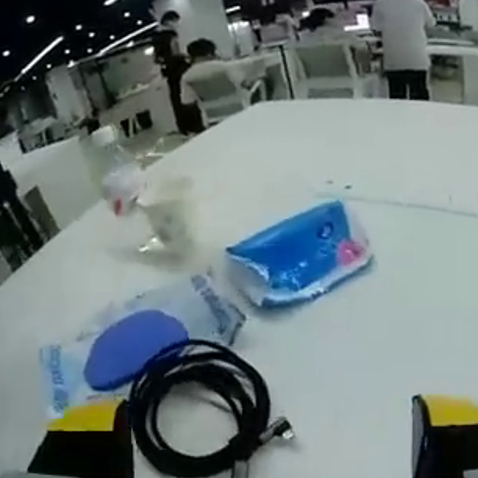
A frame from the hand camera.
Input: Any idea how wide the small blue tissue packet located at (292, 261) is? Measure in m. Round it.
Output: 0.08 m
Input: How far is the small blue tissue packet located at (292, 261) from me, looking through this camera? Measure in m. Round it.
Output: 0.32 m
